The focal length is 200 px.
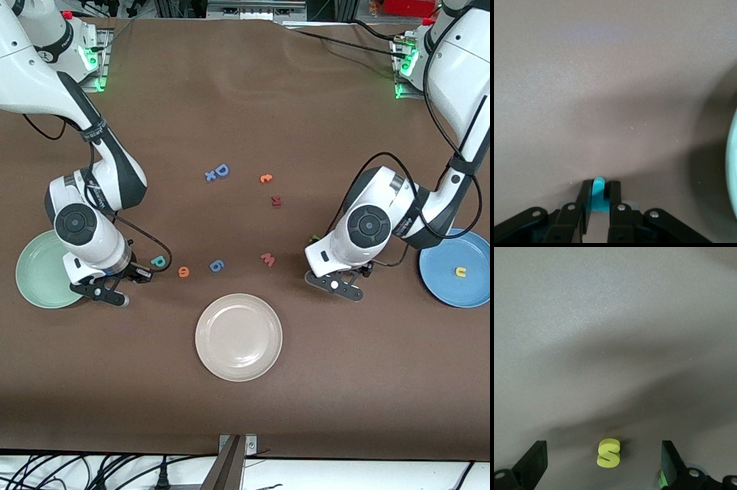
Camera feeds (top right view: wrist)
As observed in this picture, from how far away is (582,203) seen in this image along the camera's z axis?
125mm

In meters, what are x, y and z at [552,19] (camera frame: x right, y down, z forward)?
(-0.046, -0.075, 0.143)

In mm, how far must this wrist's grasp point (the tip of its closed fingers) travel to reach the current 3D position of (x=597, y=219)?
21

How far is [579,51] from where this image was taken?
0.145 m

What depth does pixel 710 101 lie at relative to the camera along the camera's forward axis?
14.5 centimetres

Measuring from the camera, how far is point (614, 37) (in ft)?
0.470

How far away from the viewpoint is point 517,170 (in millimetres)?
158

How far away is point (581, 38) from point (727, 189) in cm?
16.1

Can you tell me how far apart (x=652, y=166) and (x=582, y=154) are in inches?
2.19

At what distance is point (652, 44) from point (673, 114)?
2.13 inches

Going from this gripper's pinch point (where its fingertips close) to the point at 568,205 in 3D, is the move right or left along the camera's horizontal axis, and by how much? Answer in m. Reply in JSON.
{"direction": "left", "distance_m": 0.018}

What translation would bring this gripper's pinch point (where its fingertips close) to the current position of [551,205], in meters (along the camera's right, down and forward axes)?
(-0.042, 0.009, -0.003)

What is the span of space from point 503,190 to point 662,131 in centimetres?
13.8

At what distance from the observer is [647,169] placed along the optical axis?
15.4 centimetres

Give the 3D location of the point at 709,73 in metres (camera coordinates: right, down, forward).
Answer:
(0.069, -0.036, 0.143)

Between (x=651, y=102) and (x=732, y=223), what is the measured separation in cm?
11.7

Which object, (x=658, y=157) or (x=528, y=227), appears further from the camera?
(x=658, y=157)

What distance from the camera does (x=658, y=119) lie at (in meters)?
0.149

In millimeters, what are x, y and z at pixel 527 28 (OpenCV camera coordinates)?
(-65, -69, 144)

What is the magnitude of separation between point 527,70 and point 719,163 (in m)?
0.164

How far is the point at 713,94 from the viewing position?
0.475 feet

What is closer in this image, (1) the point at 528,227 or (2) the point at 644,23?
(1) the point at 528,227

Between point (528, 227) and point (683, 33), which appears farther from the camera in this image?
point (683, 33)

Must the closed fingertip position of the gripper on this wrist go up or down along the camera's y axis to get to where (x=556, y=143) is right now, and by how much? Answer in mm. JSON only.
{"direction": "up", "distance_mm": 43}

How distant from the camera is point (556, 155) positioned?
155 mm
